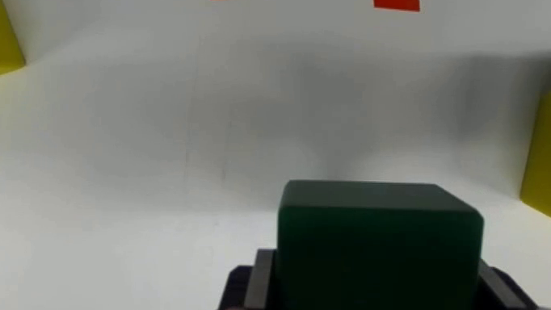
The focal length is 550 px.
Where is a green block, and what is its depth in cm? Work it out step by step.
Location: (380, 282)
Edge pixels: (270, 276), (473, 298)
Span in pixels = sqrt((473 - 270)**2 + (298 - 276)**2) = 204 px
Real span ~ 5.2 cm
Depth = focal length * real span / span in pixels = 550 * 5.2 / 204 = 14.0 cm
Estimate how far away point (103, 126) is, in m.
0.248
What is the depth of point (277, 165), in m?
0.249
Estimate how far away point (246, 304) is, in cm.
12.9
